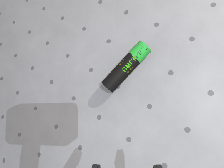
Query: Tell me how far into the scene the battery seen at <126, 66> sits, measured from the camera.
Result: Approx. 0.185 m.
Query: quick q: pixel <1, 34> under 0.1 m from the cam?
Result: No.
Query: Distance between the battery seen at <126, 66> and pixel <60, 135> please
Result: Approx. 0.123 m.
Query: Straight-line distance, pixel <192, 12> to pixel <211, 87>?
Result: Approx. 0.089 m.
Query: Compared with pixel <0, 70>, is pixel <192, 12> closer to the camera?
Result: Yes.
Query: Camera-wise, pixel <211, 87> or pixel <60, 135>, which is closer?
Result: Pixel <211, 87>.
